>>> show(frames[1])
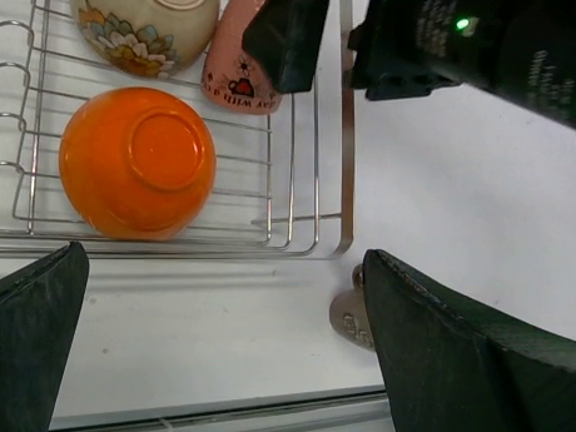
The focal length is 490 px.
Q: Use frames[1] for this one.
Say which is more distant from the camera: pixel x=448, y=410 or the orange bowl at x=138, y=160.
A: the orange bowl at x=138, y=160
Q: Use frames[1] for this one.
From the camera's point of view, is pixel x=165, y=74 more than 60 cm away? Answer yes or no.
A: no
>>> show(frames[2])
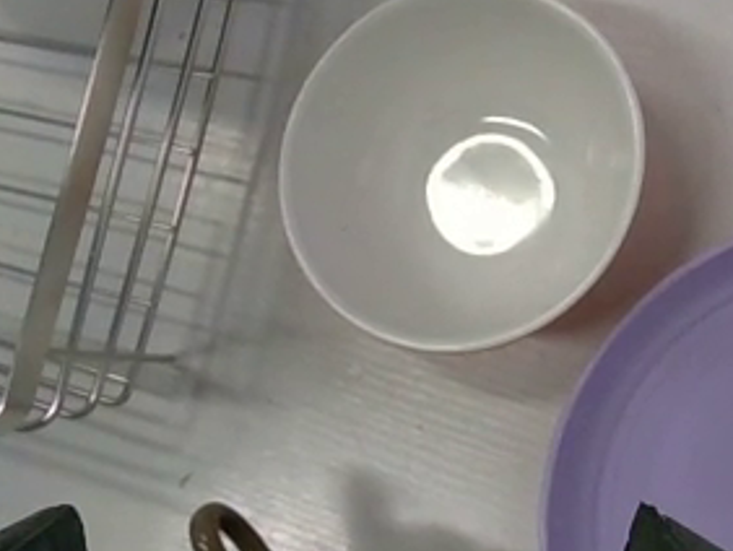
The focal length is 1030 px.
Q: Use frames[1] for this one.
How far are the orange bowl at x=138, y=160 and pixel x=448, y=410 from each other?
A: roughly 25.7 cm
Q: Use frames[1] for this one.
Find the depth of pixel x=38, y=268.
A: roughly 11.6 cm
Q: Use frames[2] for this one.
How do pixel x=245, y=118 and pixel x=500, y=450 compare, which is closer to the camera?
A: pixel x=500, y=450
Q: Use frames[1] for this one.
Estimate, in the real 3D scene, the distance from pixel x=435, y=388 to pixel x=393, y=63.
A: roughly 18.5 cm
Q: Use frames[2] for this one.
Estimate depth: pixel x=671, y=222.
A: roughly 35.5 cm
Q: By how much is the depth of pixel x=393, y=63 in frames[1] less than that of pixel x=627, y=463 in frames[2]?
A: 9.6 cm
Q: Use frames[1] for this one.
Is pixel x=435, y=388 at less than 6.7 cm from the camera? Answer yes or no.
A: no
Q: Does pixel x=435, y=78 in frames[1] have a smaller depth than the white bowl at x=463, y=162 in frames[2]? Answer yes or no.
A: yes
